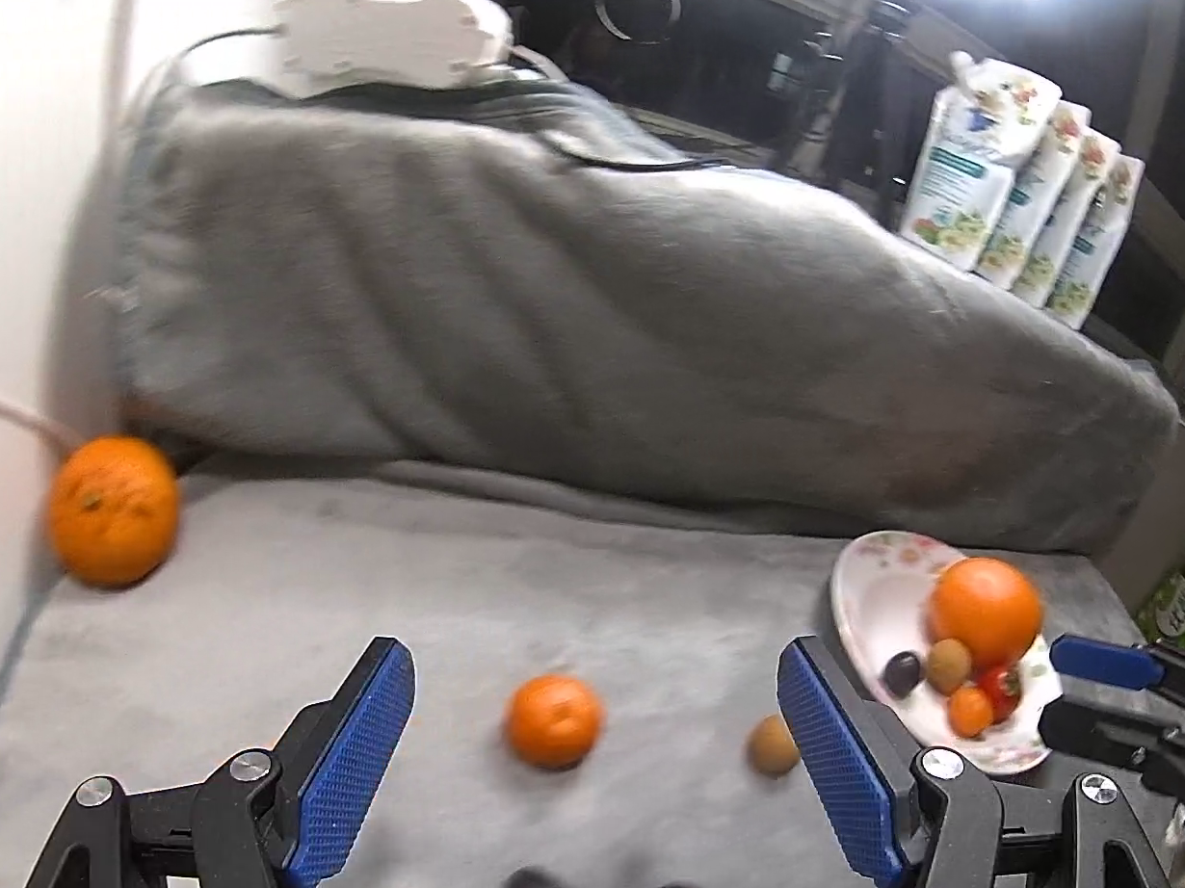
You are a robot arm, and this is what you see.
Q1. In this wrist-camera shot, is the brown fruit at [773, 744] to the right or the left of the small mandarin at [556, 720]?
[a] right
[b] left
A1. [a]

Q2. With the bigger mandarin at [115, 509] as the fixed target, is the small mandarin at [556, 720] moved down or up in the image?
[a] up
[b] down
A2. [a]

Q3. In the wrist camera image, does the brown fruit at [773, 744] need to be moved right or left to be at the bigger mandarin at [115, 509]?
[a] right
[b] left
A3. [b]

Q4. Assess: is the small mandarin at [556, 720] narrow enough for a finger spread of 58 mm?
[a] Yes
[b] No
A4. [a]

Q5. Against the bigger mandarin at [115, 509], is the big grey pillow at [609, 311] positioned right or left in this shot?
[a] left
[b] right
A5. [b]

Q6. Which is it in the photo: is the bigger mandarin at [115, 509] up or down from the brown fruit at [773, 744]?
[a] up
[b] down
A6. [a]

